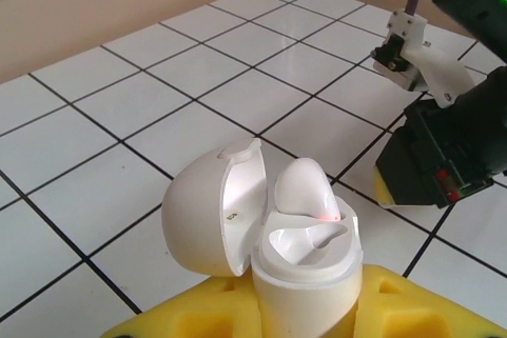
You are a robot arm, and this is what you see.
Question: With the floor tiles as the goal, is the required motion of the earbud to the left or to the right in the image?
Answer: left

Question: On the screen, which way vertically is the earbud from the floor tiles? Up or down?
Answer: down

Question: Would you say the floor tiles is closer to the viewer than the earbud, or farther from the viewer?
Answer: farther

